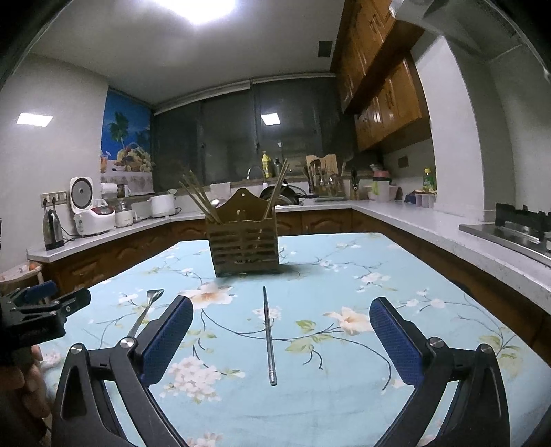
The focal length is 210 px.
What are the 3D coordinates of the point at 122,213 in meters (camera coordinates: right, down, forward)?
(-1.199, -0.168, 1.287)

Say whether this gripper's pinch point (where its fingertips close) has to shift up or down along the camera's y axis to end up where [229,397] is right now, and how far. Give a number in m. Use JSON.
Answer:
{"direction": "down", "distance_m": 0.107}

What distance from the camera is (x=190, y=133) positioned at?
83.24 inches

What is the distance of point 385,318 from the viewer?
0.087 meters

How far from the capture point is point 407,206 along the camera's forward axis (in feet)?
3.444

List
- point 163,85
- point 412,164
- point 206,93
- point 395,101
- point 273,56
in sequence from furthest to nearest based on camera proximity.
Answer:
1. point 206,93
2. point 163,85
3. point 273,56
4. point 412,164
5. point 395,101

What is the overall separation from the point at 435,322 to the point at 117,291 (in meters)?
0.580

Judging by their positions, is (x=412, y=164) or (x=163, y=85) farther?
(x=163, y=85)

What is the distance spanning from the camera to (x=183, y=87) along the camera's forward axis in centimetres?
180.1

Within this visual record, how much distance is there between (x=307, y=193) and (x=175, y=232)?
3.804 ft

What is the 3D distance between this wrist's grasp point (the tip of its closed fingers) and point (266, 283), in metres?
0.269

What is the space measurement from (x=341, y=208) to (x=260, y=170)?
1.013 m

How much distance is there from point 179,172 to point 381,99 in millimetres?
2170

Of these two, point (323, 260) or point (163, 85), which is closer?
point (323, 260)

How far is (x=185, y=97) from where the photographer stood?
1.982 m

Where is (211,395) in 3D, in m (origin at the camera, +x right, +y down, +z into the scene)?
(-0.062, 0.146, 0.145)

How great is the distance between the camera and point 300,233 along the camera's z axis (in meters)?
1.493

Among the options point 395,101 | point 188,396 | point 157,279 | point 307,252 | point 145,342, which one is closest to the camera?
point 145,342

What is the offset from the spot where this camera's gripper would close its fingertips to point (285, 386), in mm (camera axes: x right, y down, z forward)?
(4, 100, 28)

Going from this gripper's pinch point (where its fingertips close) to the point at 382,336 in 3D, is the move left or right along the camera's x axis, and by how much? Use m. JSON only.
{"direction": "right", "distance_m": 0.050}

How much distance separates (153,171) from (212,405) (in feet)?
8.867

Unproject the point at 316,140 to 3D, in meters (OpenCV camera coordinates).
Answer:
(0.378, -0.974, 1.996)

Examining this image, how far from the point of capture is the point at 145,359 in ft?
0.186

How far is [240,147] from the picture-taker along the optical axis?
2.097 meters

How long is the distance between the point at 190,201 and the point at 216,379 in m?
2.178

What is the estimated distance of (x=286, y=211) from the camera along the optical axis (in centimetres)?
144.6

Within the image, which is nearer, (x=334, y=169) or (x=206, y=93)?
(x=334, y=169)
